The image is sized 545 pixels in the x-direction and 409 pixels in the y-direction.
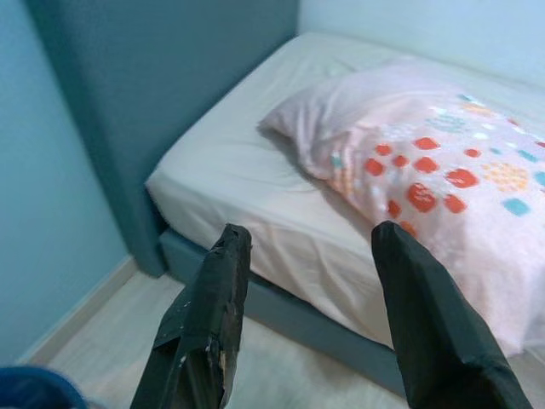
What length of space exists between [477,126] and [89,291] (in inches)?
37.61

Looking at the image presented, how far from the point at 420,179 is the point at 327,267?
223mm

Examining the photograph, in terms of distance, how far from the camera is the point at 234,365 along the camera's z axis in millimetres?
80

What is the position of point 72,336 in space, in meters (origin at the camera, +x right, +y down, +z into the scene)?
(-0.513, 0.338, 0.870)

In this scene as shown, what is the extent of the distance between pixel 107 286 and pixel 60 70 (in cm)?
58.8

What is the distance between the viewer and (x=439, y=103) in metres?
0.599

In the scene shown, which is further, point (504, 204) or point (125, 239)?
point (125, 239)

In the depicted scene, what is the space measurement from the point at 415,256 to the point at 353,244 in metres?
0.525

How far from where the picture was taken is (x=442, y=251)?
1.497 ft

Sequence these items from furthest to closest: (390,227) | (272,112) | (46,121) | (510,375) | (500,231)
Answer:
(272,112)
(46,121)
(500,231)
(390,227)
(510,375)

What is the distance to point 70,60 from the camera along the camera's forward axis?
558 millimetres

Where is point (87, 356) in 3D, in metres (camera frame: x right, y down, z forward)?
(-0.460, 0.374, 0.839)

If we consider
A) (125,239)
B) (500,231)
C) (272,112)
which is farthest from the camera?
(125,239)

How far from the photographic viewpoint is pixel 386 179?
54.1 centimetres

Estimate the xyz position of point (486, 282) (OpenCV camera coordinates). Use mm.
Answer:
(255, 96, 417)

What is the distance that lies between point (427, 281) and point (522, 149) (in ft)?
1.832

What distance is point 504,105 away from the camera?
934 mm

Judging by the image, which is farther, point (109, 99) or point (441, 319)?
point (109, 99)

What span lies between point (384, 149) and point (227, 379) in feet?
1.753

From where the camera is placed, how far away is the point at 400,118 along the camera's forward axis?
1.905 feet

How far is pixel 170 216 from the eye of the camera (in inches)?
31.10

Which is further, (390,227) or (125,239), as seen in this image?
(125,239)

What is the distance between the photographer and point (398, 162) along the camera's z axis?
0.533 m
